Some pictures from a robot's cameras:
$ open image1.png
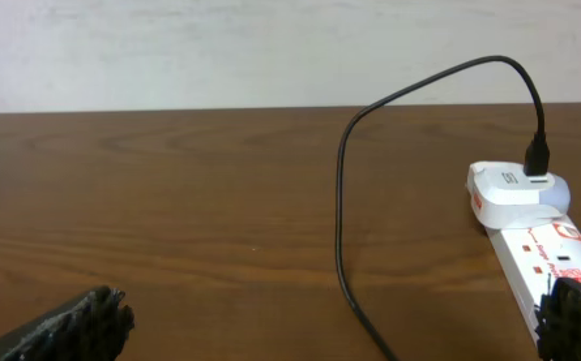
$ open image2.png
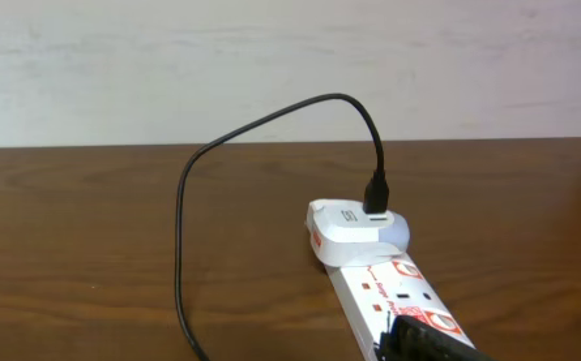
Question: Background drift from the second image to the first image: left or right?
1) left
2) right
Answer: 2

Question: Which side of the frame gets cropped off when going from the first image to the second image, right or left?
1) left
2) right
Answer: 1

